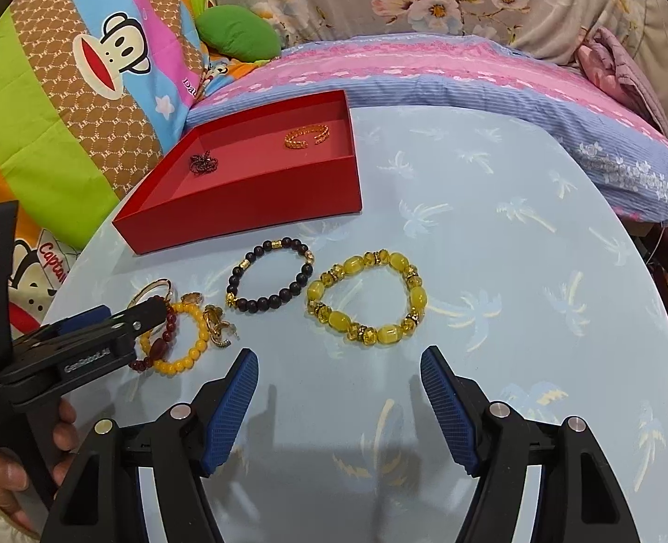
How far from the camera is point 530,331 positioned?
0.14m

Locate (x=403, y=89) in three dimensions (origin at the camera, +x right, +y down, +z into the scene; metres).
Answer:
(0.116, -0.312, 0.413)

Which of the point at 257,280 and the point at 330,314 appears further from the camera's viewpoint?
the point at 257,280

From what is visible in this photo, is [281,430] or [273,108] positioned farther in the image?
[273,108]

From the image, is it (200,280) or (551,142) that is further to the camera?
(551,142)

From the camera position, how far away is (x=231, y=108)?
1.618 feet

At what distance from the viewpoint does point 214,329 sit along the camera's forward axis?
7.06 inches

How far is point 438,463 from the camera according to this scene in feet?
0.36

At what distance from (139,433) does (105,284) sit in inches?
10.36

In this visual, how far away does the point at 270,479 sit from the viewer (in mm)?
116

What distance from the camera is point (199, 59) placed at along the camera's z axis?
1.869 ft

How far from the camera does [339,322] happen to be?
0.543 ft

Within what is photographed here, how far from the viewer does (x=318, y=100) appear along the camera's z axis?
0.36 m

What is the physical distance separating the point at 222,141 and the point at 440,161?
0.33 metres

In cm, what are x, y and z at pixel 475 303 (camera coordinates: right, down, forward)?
(8.7, 1.9, 16.2)

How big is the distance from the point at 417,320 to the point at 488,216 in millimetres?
118

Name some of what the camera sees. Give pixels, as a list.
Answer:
- yellow bracelet (368, 298)

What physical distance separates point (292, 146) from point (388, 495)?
0.36m
